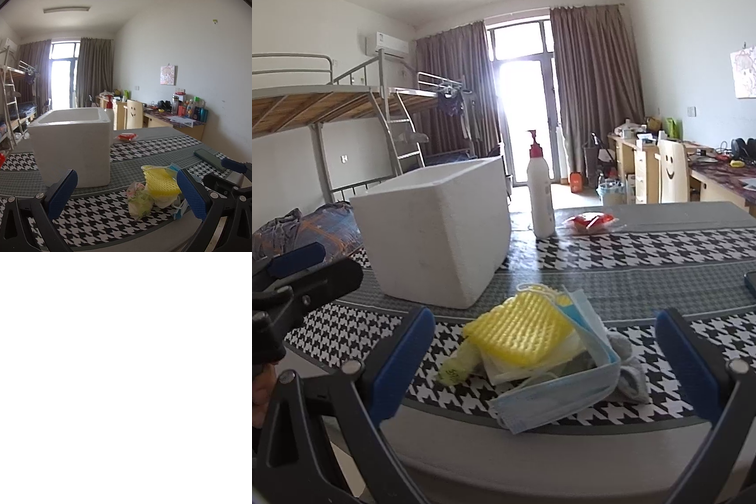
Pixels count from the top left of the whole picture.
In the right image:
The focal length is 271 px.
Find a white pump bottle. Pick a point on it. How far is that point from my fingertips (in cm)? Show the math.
Where the fingertips would meet: at (546, 306), depth ≈ 12.9 cm
White pump bottle: at (539, 192), depth ≈ 47.0 cm
Ahead = object depth − fingertip depth = 47.0 − 12.9 = 34.1 cm
Right of the fingertips ≈ -1.0 cm
Down from the fingertips ≈ -10.5 cm
Straight-line distance = √(ahead² + right² + down²) = √(34.1² + (-1.0)² + (-10.5)²) = 35.7 cm
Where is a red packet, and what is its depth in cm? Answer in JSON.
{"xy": [590, 222], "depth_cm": 49.9}
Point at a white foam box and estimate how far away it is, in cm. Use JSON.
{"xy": [438, 222], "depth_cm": 27.7}
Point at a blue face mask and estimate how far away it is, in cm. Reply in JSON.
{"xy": [566, 391], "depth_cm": 16.3}
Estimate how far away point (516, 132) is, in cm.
388.2
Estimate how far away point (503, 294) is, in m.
0.348
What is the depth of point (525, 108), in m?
3.738
